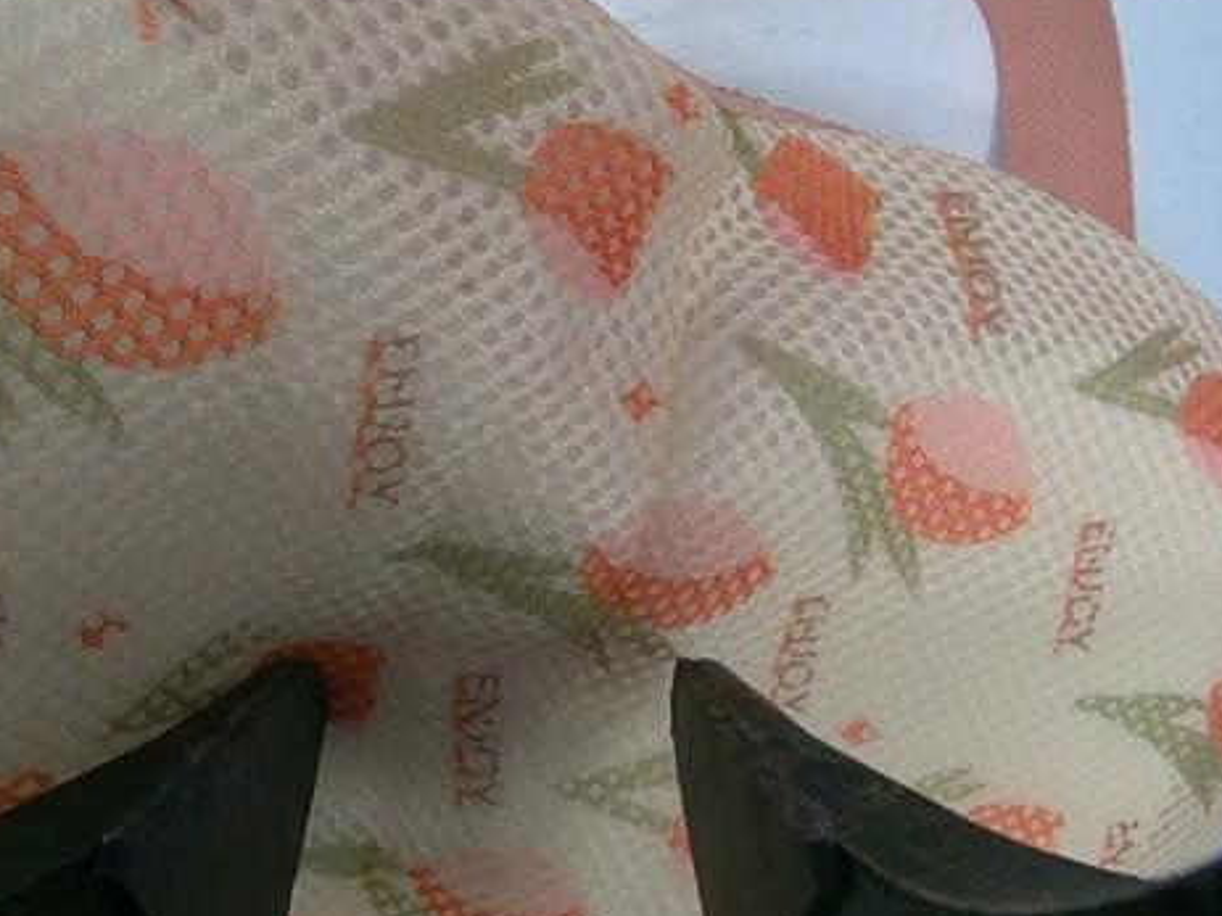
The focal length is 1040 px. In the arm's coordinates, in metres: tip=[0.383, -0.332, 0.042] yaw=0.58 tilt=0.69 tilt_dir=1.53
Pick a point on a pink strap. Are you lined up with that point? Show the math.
Pink strap: at (1041, 62)
Going straight down, the gripper lands at: (492, 679)
Error right in the picture ≈ 0.113 m
Error up in the picture ≈ 0.089 m
Picture right, in the arm's axes = (cos(yaw), sin(yaw)) = (cos(0.58), sin(0.58)) = (0.836, 0.548)
Picture up, in the arm's axes = (-sin(yaw), cos(yaw)) = (-0.548, 0.836)
Move = error right × picture right + error up × picture up = 0.113 × (0.836, 0.548) + 0.089 × (-0.548, 0.836) = (0.046, 0.136) m
Target = tip + move = (0.383, -0.332) + (0.046, 0.136) = (0.429, -0.196) m
Distance to move = √(0.046² + 0.136²) = 0.144 m
Lined up (within 0.02 m)? 0.144 ≥ 0.02, so no
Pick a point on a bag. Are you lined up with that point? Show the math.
Bag: at (552, 368)
Going straight down, the gripper lands at: (492, 679)
Error right in the picture ≈ 0.007 m
Error up in the picture ≈ 0.046 m
Picture right, in the arm's axes = (cos(yaw), sin(yaw)) = (cos(0.58), sin(0.58)) = (0.836, 0.548)
Picture up, in the arm's axes = (-sin(yaw), cos(yaw)) = (-0.548, 0.836)
Move = error right × picture right + error up × picture up = 0.007 × (0.836, 0.548) + 0.046 × (-0.548, 0.836) = (-0.019, 0.042) m
Target = tip + move = (0.383, -0.332) + (-0.019, 0.042) = (0.364, -0.290) m
Distance to move = √((-0.019)² + 0.042²) = 0.046 m
Lined up (within 0.02 m)? 0.046 ≥ 0.02, so no
